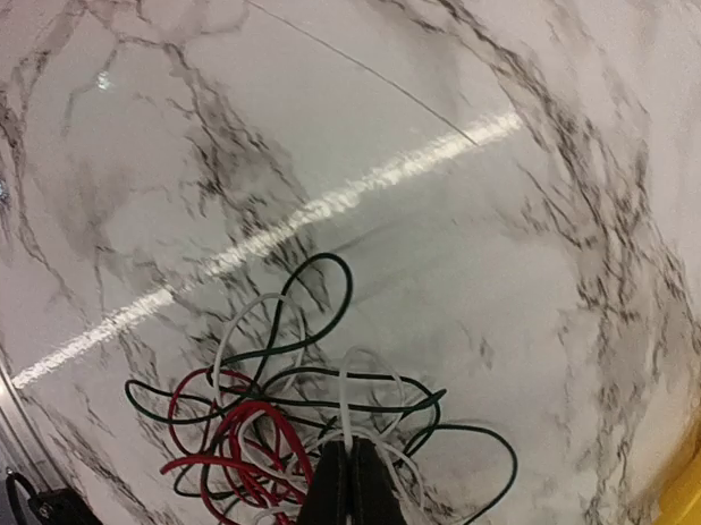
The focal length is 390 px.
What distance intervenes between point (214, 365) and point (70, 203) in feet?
0.350

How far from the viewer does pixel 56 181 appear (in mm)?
155

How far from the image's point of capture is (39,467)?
0.185 m

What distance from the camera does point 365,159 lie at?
14.4 cm

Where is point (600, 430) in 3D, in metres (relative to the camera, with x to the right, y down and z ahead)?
(0.121, 0.081, 0.151)

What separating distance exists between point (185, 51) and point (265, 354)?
5.31 inches

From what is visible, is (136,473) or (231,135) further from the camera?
(136,473)

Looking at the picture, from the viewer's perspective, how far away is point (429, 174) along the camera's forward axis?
0.142 meters

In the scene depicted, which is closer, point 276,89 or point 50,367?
point 276,89

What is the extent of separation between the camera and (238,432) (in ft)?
0.484

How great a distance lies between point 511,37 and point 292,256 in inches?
4.98

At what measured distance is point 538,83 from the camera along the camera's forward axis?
0.439ft

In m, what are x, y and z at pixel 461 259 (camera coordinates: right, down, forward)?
(0.042, -0.001, 0.146)

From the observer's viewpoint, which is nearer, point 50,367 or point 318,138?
point 318,138

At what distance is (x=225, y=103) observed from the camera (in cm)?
14.4

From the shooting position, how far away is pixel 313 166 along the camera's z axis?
0.145m

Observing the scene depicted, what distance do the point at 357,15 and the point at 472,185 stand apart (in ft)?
0.270

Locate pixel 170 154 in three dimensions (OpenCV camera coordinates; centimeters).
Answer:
(-7.6, -4.5, 14.9)

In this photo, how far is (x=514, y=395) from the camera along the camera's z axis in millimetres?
151

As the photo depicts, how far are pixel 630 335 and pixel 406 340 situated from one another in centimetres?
10.5

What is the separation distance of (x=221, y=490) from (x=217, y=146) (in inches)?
6.50
